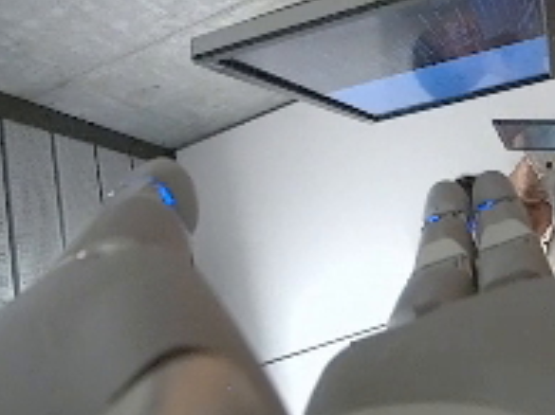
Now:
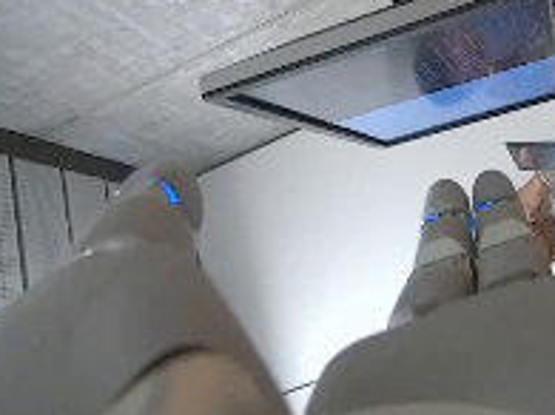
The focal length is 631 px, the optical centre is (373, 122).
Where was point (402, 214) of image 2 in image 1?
[393, 189]
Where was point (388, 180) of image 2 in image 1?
[379, 155]
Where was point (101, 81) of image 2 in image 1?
[93, 45]
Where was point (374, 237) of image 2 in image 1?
[366, 210]
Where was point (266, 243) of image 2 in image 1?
[254, 214]
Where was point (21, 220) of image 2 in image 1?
[10, 183]
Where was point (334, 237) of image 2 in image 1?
[322, 211]
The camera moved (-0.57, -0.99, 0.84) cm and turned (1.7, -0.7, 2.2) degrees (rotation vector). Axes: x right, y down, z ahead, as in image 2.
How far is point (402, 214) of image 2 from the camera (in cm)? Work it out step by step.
In image 1: (393, 189)
Lens distortion: small, but non-square pixels can throw off triangulation
Depth by eye ~ 241.9 cm
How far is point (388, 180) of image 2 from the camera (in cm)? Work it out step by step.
In image 1: (379, 155)
Lens distortion: small
Corrected for the turn = (379, 155) rotated by (-1.7, 0.7, -2.2) degrees = (388, 173)
Shift in y = 173 - 180 = -7 px, too small to triangulate
Depth by eye ~ 247.3 cm
